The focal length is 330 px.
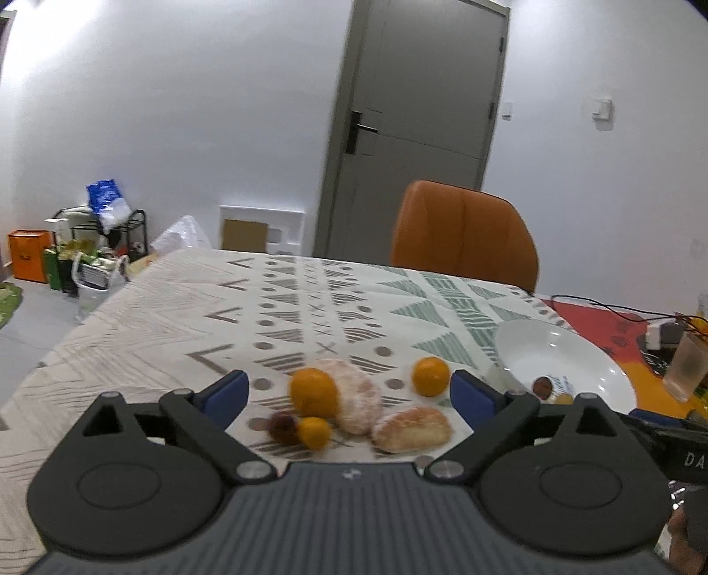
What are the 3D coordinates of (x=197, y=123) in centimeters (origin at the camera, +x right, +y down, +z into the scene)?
(-81.1, -90.4, 142.8)

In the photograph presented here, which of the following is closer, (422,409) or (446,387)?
(422,409)

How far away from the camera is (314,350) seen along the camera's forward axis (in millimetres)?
329

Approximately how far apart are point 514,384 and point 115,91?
85.50 inches

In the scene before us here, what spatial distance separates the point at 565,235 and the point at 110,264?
205.8 cm

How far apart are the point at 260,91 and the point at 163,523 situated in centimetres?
179.2

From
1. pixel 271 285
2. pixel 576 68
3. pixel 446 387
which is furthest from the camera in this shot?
pixel 576 68

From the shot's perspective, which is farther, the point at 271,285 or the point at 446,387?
the point at 271,285

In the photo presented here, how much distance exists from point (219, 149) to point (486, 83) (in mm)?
1523

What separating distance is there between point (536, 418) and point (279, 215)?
67.76 inches

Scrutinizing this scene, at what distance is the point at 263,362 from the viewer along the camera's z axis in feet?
0.985

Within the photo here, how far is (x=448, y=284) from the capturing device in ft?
1.869

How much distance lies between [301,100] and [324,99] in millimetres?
120

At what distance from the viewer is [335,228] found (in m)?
1.767

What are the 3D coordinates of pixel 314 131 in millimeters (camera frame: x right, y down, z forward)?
(-191, -840, 1533)

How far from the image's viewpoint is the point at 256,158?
61.34 inches

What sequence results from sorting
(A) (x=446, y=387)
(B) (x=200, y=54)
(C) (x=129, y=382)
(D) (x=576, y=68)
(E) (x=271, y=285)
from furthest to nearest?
1. (B) (x=200, y=54)
2. (D) (x=576, y=68)
3. (E) (x=271, y=285)
4. (A) (x=446, y=387)
5. (C) (x=129, y=382)

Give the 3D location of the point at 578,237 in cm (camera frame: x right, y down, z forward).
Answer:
(85.4, -21.8, 101.6)

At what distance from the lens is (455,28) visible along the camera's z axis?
132.1 centimetres

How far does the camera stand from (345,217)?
1.747 metres

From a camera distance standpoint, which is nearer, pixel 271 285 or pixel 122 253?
pixel 271 285

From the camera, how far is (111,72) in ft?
3.831

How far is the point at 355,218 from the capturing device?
5.763ft
